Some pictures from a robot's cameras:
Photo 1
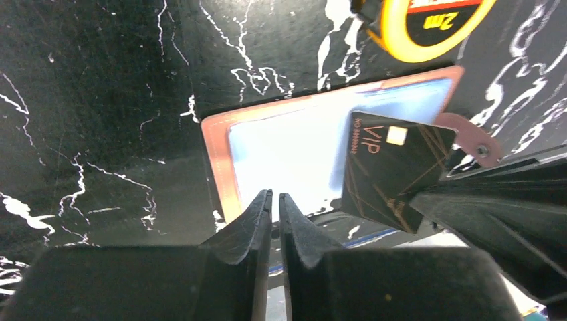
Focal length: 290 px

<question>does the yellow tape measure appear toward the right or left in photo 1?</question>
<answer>right</answer>
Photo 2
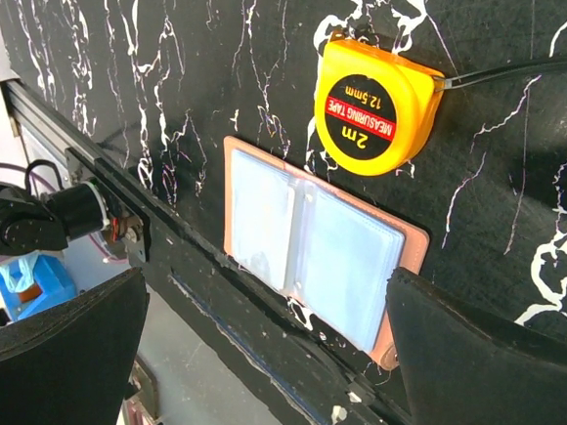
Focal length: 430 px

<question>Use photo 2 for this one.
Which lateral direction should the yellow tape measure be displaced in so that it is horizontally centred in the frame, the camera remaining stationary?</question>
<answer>left</answer>
